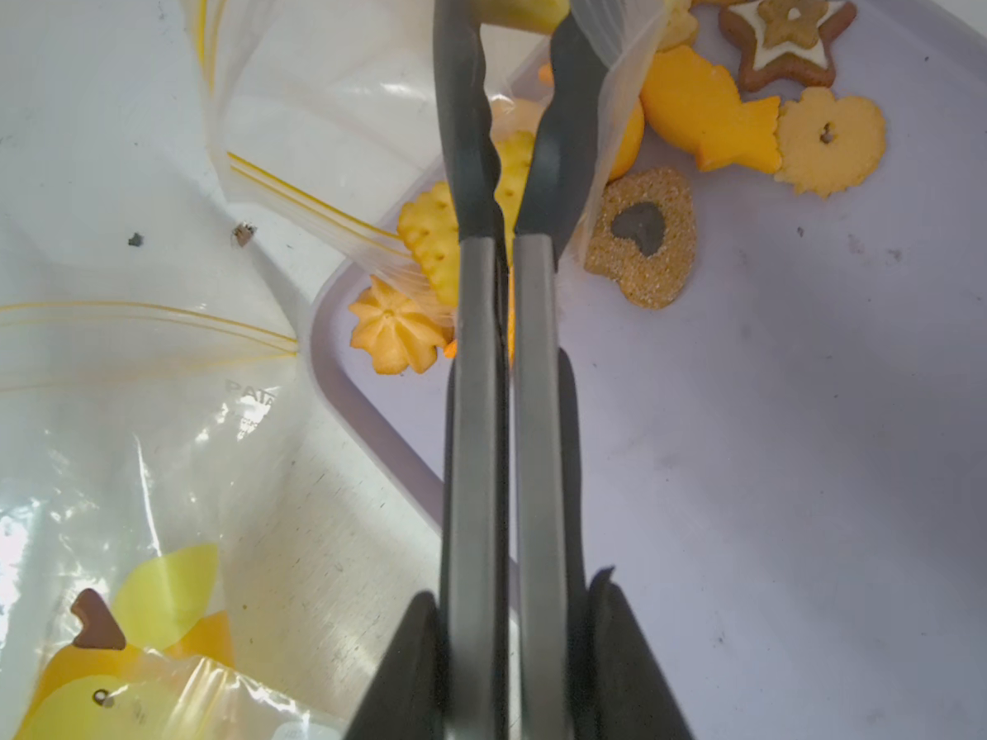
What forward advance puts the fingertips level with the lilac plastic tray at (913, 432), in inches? ~3.9 inches
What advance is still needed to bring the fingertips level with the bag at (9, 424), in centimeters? ~12.6 centimeters
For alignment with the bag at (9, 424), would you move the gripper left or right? left
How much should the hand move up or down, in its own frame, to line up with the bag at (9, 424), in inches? down 2.5 inches
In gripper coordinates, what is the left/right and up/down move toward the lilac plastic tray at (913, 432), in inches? right 6.3 inches and down 1.6 inches
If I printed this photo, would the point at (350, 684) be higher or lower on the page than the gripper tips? lower
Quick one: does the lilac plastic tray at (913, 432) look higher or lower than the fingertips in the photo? higher
